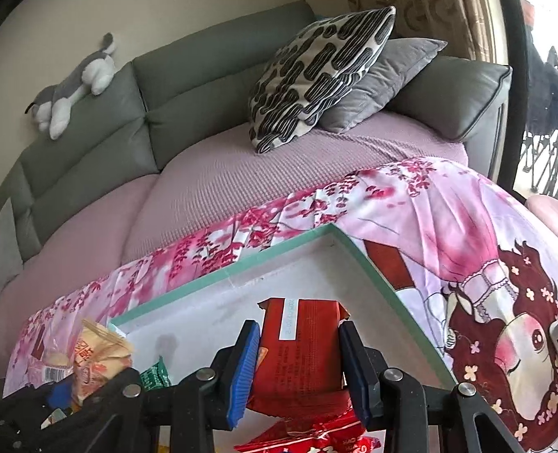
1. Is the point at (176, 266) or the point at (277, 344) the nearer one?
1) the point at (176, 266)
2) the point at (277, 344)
2) the point at (277, 344)
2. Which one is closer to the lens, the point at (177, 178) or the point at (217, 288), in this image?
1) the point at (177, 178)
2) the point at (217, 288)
2) the point at (217, 288)
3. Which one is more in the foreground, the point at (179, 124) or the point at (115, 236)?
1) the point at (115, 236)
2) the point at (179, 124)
1) the point at (115, 236)
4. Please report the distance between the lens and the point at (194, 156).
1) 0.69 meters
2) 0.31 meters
1) 0.69 meters
